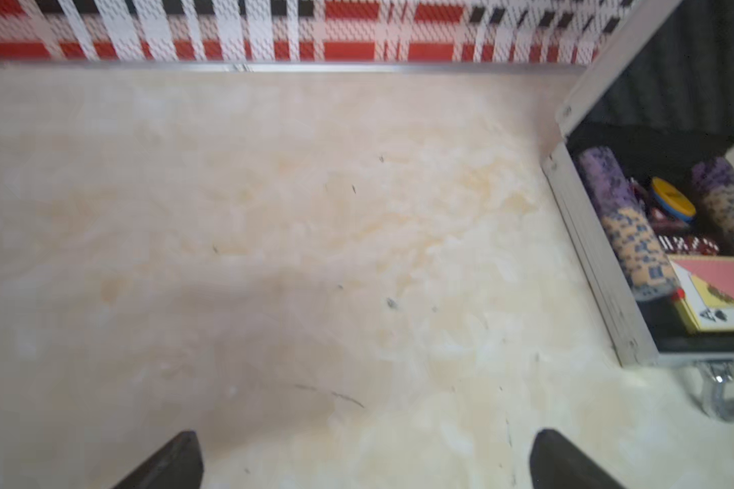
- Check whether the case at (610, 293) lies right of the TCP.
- Yes.
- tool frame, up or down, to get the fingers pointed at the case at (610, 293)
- Down.
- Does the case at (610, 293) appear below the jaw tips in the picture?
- No.
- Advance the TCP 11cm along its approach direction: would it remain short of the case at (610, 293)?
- Yes.
